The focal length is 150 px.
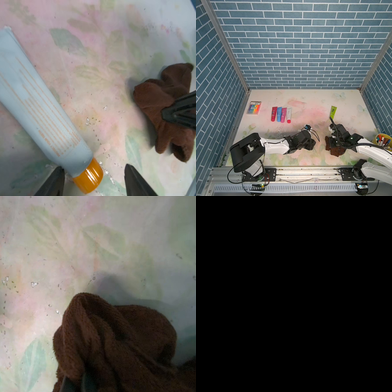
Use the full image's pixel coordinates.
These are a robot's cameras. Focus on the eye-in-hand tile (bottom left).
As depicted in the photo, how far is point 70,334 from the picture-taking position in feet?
0.270

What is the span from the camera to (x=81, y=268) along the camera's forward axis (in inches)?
4.81

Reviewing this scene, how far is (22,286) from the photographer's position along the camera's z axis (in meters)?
0.131

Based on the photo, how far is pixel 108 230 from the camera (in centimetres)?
11.6

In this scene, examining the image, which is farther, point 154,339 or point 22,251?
point 22,251

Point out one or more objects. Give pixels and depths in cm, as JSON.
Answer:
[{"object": "brown cloth", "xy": [124, 343], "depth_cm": 9.3}]

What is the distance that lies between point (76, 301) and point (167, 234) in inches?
3.06

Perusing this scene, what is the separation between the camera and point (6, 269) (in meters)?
0.132

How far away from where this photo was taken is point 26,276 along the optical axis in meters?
0.130

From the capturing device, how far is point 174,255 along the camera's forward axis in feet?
0.371

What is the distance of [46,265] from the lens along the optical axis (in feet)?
0.413

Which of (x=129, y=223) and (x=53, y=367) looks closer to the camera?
(x=129, y=223)

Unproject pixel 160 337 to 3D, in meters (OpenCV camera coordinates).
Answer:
(0.038, 0.026, 0.105)

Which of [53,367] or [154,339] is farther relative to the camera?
[53,367]

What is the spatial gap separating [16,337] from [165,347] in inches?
5.04

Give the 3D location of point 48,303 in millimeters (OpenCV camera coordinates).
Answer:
(-45, 8, 129)

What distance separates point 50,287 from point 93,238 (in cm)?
5.4

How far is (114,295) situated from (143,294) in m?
0.021
